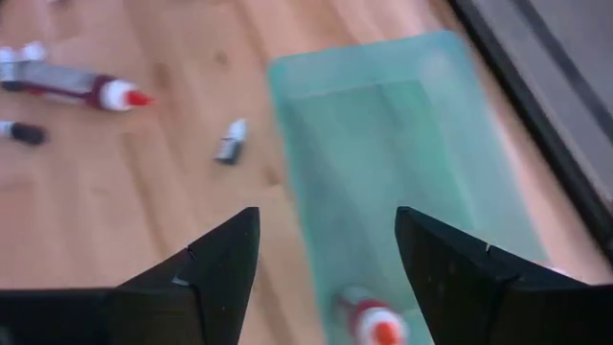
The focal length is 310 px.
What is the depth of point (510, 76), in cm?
34.7
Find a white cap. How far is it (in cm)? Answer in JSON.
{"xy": [369, 322], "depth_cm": 19.6}
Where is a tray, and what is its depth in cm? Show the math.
Location: (402, 163)
Edge pixels: (299, 214), (512, 165)
Span in the image = sqrt((512 - 299)**2 + (214 - 165)**2) = 219 px
Real span ~ 23.8 cm
Distance from the camera = focal length * real span / span in the image = 310 * 23.8 / 219 = 33.7 cm
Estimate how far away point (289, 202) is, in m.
0.313
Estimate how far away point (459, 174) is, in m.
0.331
